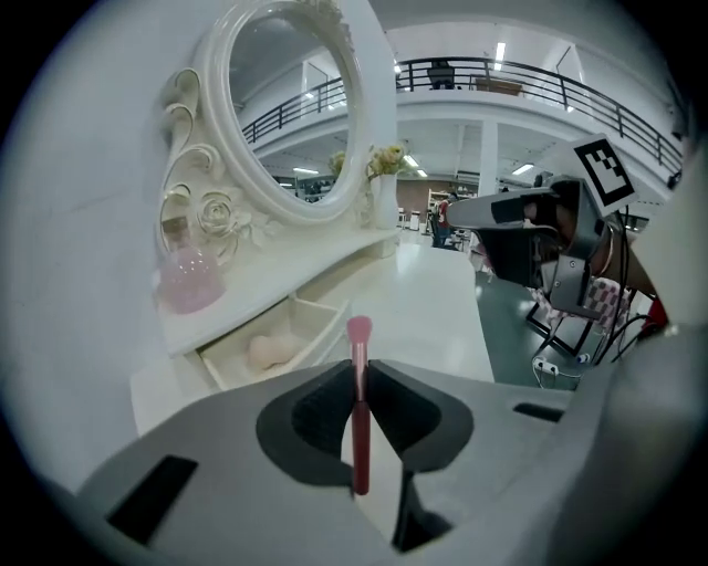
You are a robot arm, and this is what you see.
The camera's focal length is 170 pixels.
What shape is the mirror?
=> Oval
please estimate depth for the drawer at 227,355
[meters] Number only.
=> 0.154
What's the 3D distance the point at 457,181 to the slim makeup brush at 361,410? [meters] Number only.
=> 5.618
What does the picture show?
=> A gripper holds a pink makeup brush in front of a white vanity table with an open drawer, in a large indoor space with an upper balcony.
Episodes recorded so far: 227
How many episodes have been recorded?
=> So far, 227 episodes have been recorded.
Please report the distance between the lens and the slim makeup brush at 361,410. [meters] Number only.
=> 0.094
